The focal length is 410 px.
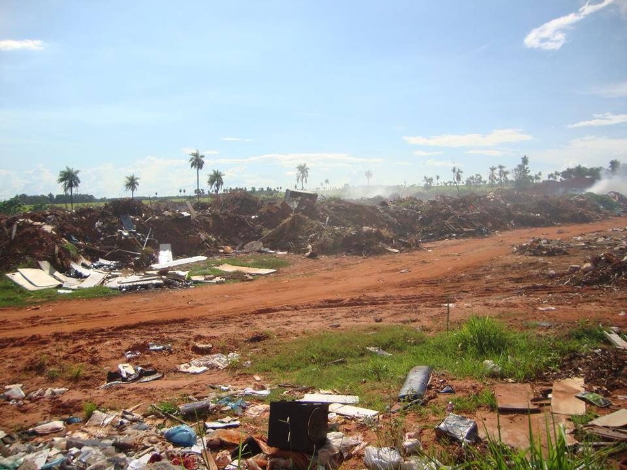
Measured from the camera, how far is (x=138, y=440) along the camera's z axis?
4.12 meters

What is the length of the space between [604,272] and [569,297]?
183cm

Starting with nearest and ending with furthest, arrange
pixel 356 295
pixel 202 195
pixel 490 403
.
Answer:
1. pixel 490 403
2. pixel 356 295
3. pixel 202 195

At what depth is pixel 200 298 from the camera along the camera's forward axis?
1117cm

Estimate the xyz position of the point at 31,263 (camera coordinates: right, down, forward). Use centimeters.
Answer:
(-883, 89, 1280)

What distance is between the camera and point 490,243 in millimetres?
20453

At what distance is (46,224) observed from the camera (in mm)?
15352

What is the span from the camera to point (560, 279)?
1120cm

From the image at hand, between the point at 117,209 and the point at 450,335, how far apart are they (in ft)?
55.0

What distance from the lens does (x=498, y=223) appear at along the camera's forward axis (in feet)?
90.7

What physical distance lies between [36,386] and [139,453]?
304cm

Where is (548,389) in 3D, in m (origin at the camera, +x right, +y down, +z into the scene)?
(2.70, 1.77, 4.70)

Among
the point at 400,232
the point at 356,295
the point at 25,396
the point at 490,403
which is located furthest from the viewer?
the point at 400,232

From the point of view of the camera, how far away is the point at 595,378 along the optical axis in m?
4.84

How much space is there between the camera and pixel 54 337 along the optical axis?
7.98 metres

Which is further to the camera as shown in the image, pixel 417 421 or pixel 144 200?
pixel 144 200

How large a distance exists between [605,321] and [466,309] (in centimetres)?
252

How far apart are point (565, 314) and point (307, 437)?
6486 millimetres

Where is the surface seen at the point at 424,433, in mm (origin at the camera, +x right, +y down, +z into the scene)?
(1096, 1963, 4055)

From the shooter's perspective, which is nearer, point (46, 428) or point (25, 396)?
point (46, 428)

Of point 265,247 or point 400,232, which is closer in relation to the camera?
point 265,247

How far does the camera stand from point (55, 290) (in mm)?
11797

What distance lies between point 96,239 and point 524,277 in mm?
15478
